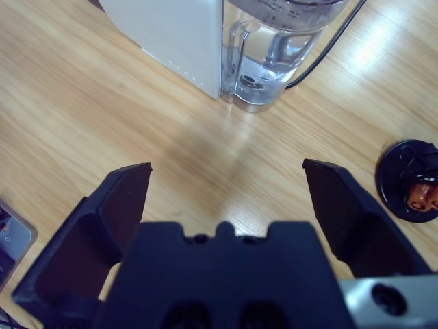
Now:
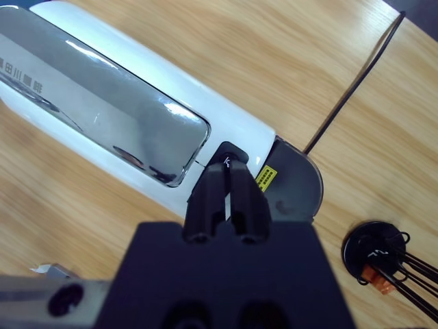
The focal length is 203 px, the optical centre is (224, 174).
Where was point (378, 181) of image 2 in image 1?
[408, 94]
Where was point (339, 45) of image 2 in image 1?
out of view
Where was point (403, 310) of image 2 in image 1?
out of view
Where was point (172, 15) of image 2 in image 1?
out of view
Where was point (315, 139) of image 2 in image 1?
[335, 39]
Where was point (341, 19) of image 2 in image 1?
out of view
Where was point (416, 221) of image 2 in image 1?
out of view
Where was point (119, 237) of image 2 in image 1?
[76, 149]
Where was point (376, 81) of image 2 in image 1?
out of view
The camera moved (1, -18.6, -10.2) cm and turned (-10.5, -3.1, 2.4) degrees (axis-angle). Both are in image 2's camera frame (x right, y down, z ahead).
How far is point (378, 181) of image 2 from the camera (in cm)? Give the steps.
Same point in image 1: (408, 94)
Lens distortion: small
Without the rotation = (408, 94) rotated by (10.5, 3.1, -2.4) degrees = (445, 31)
Shift in y = 31 - 181 = -150 px
Pixels from centre = 31 - 174 = -143 px
Depth = (focal length * move down - pixels from centre * move ahead) / shift = (203 * (-18.6) - (-143) * (-10.2)) / (-150) = (-3775.8 - 1458.6) / (-150) = -5234.4 / (-150) = 34.9 cm
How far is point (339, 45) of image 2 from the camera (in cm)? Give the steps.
Same point in image 1: out of view, so can't triangulate
Depth ~ 32.4 cm
